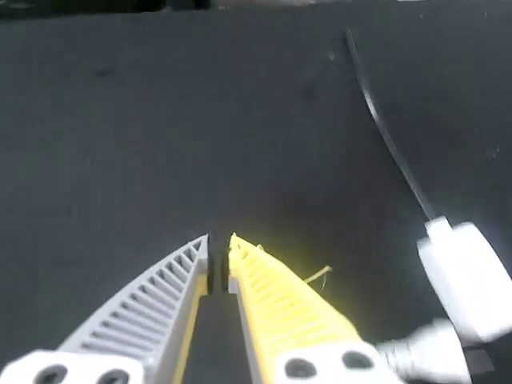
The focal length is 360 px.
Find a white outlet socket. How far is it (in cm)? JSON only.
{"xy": [471, 277], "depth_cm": 18.0}
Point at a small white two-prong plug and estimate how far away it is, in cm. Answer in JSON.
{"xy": [416, 361], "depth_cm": 17.0}
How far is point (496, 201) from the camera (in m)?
0.20
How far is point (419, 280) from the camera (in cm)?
18.4
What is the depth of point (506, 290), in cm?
17.6
